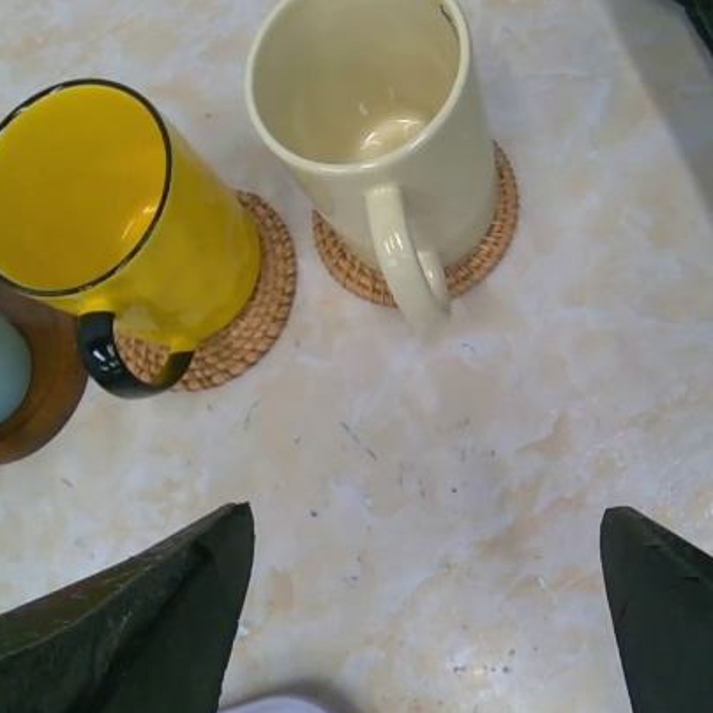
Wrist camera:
The direct distance between the brown coaster seen at (235,350) and the yellow cup seen at (97,214) works out to 8.7 cm.
Width-wise, the yellow cup seen at (97,214) comes in at 8.0 cm.
The image puts the yellow cup seen at (97,214) at a depth of 31.6 cm.
